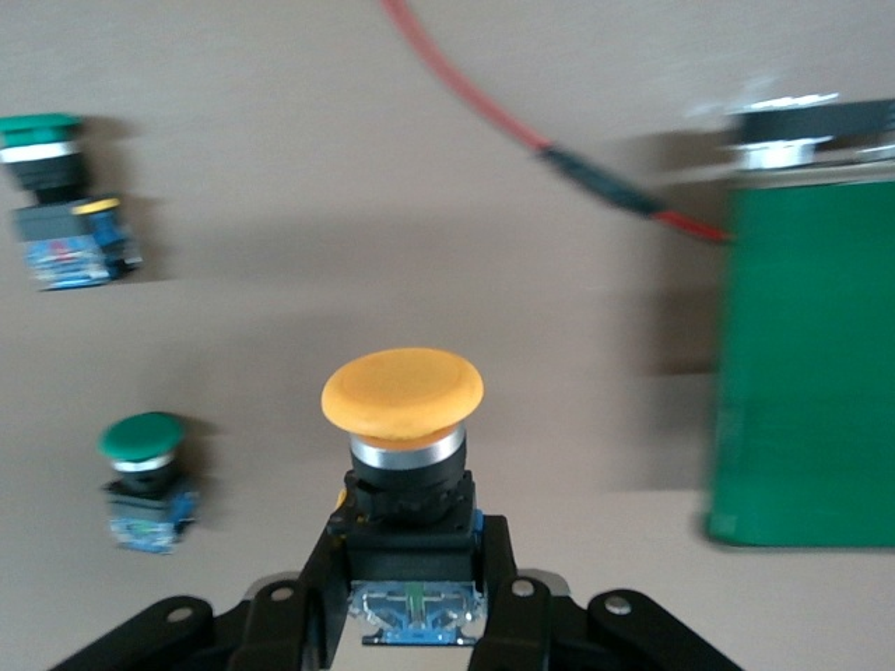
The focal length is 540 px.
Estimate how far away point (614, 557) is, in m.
0.325
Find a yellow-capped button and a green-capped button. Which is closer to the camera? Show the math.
Yellow-capped button: pixel (399, 397), depth: about 12.5 cm
Green-capped button: pixel (144, 436), depth: about 29.6 cm
Depths: 12.5 < 29.6
Closer: yellow-capped button
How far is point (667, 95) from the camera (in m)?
0.233
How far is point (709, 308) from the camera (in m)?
0.265
